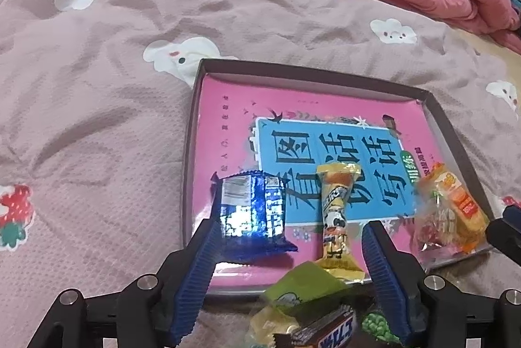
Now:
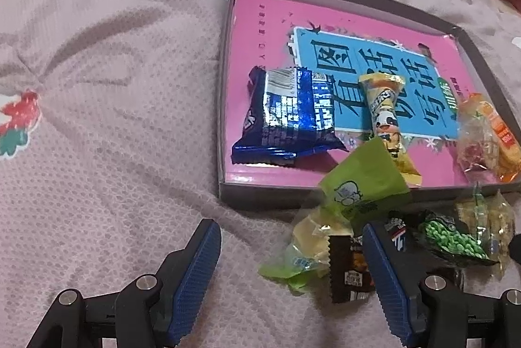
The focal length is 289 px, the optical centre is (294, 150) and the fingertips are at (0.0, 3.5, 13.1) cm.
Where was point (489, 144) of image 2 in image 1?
[444, 223]
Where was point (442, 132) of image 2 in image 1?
[401, 210]
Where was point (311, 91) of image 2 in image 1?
[263, 198]
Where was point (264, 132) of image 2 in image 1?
[222, 241]
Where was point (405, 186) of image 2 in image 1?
[346, 285]
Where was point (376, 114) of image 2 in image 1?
[325, 214]
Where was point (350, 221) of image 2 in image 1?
[294, 317]
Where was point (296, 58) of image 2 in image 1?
[256, 154]
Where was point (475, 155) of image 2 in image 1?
[431, 234]
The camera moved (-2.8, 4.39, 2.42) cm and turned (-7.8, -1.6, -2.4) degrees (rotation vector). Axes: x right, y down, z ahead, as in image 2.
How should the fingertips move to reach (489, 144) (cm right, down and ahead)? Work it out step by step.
In image 1: (444, 223)
Lens distortion: too large to triangulate
Estimated depth ≈ 20.4 cm
Right of the camera ≈ 16.4 cm
Down from the camera ≈ -0.5 cm
Offset = (right, down, depth) − fingertips = (16.4, -0.5, 20.4) − (0.0, 3.5, 13.1) = (16.4, -4.0, 7.3) cm
Would closing now pinch that exact spot? no
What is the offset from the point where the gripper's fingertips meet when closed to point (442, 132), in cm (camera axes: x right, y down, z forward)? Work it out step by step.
In image 1: (401, 210)
Lens distortion: too large to triangulate
Estimated depth ≈ 24.2 cm
Right of the camera ≈ 13.7 cm
Down from the camera ≈ -1.7 cm
Offset = (right, down, depth) − fingertips = (13.7, -1.7, 24.2) − (0.0, 3.5, 13.1) = (13.7, -5.2, 11.1) cm
Would closing now pinch that exact spot? no
